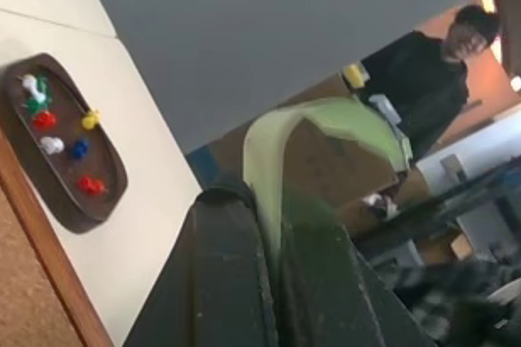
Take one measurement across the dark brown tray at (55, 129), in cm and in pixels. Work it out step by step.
Actual size ~ 9.0 cm
Edges: (20, 61), (103, 222)
Apparent size = sqrt((103 - 20)**2 + (222 - 61)**2) = 181 px
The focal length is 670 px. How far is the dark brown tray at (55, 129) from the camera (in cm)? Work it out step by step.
Distance = focal length * actual size / apparent size = 670 * 9.0 / 181 = 33.3 cm
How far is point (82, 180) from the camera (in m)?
0.329
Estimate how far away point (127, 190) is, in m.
0.414
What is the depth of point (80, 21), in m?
0.504
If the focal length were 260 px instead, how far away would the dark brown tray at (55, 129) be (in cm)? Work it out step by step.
Distance = focal length * actual size / apparent size = 260 * 9.0 / 181 = 12.9 cm
